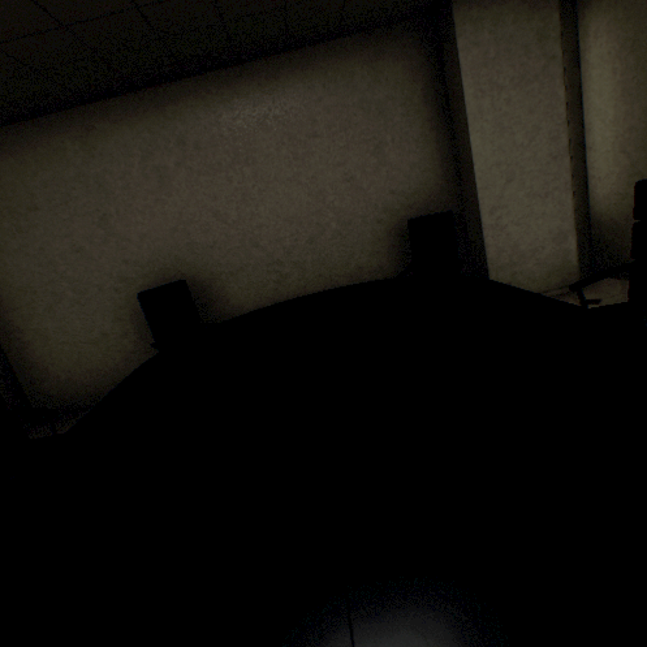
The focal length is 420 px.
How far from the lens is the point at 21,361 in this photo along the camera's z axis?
478 cm

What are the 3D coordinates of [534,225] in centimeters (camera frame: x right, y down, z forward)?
(221, -102, 438)

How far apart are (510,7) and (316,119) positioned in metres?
1.99

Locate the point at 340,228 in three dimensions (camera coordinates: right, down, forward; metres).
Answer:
(0.19, -1.05, 4.65)

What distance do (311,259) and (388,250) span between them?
0.87 m

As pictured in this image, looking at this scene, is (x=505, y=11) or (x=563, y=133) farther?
(x=563, y=133)

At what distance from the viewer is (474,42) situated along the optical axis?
155 inches

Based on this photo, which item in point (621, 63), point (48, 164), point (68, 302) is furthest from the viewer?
point (68, 302)

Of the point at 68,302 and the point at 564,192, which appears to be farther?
the point at 68,302

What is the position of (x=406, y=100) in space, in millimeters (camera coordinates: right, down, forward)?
(866, -2299, 4398)

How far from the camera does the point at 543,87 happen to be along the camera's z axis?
4.07m

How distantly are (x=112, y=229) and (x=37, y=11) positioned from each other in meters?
2.14

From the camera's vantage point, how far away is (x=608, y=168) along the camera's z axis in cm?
433

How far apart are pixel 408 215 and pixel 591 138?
2051mm

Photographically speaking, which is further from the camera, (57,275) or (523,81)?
(57,275)

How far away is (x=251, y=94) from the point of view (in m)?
4.29

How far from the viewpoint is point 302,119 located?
438 cm

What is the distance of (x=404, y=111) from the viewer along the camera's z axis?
14.5 feet

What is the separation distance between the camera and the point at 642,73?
12.1 ft

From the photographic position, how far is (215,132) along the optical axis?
435cm

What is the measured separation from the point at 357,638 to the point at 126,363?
15.7ft

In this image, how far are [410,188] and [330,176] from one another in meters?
0.89

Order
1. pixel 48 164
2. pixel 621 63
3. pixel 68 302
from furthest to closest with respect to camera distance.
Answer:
pixel 68 302, pixel 48 164, pixel 621 63
